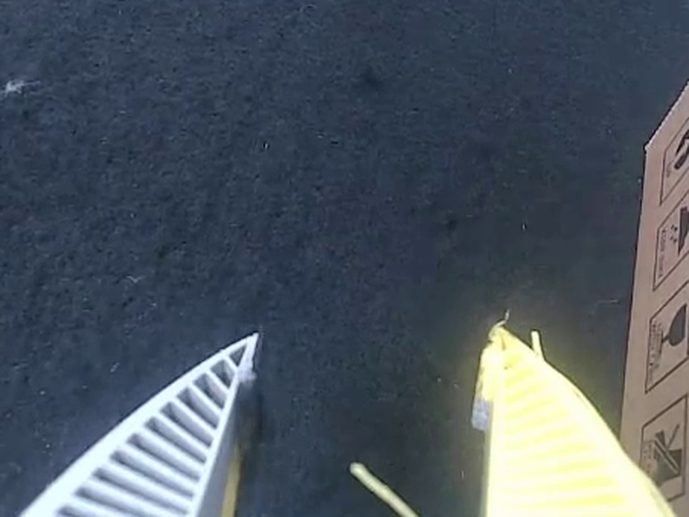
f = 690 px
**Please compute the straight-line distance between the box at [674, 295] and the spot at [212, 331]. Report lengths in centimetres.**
12.2 cm

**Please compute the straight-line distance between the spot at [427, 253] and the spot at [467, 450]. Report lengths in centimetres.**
6.0 cm

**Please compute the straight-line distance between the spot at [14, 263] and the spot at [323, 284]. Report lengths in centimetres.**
8.7 cm

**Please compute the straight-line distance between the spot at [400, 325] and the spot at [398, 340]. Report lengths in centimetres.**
0.5 cm

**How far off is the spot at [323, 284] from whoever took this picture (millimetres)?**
Roughly 203 mm.

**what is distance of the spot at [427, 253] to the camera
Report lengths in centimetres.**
Roughly 21.2 cm from the viewpoint.

